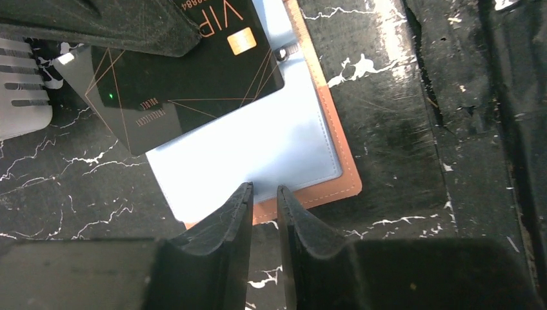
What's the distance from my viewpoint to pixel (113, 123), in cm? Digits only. 13.3
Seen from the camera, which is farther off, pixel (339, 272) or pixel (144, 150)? pixel (144, 150)
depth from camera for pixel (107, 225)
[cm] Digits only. 19.3
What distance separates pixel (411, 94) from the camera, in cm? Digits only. 13.2
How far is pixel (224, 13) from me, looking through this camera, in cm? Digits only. 11.7
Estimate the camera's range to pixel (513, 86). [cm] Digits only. 12.6
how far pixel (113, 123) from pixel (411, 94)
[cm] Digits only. 14.3
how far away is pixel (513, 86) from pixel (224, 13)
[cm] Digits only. 13.4
